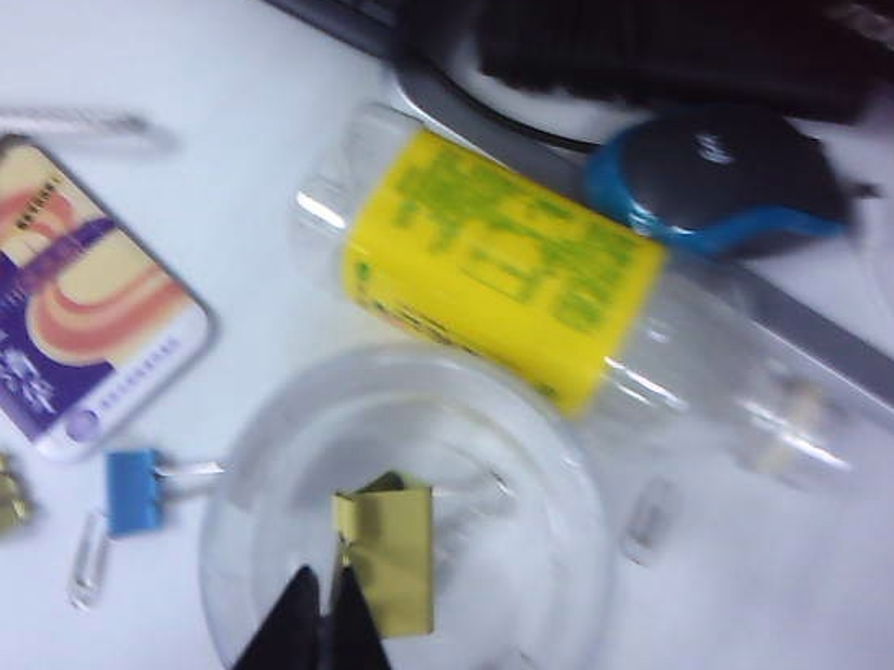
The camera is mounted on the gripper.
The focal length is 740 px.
<question>Which of the blue-and-black computer mouse or the small blue binder clip @ (133, 491) would a wiper moving upward from the image's bottom border reach sooner?</question>
<answer>The small blue binder clip</answer>
<question>If a sideways scanning beam hits the blue-and-black computer mouse after the small blue binder clip @ (133, 491), is it travelling toward the right or left?</question>
<answer>Right</answer>
<question>If you rotated this photo by 180 degrees, would the small blue binder clip @ (133, 491) be the higher of the two, compared with the blue-and-black computer mouse?</question>
<answer>Yes</answer>
<question>If this photo were rotated 90 degrees counterclockwise, would the loose silver paper clip @ (87, 559) end up below or above the blue-and-black computer mouse?</question>
<answer>Below</answer>
<question>Splitting the image down the middle and listing items per half, on which half's list, left or right, does the small blue binder clip @ (133, 491) appear?</question>
<answer>Left</answer>
